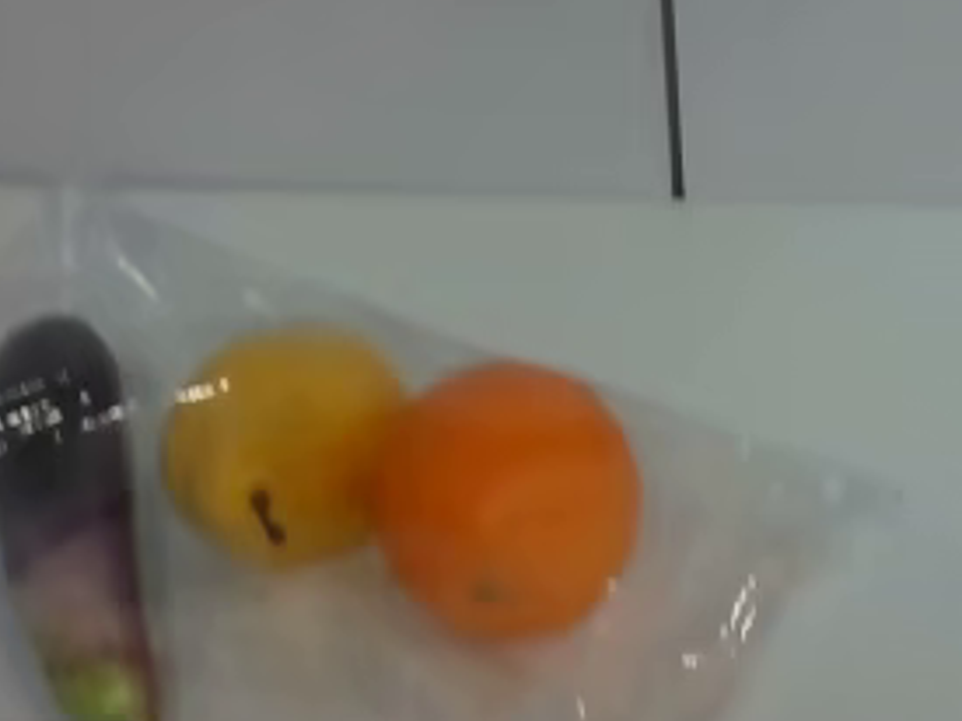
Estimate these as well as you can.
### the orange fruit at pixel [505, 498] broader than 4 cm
Yes.

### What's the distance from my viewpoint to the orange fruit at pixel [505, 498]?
57.4 cm.

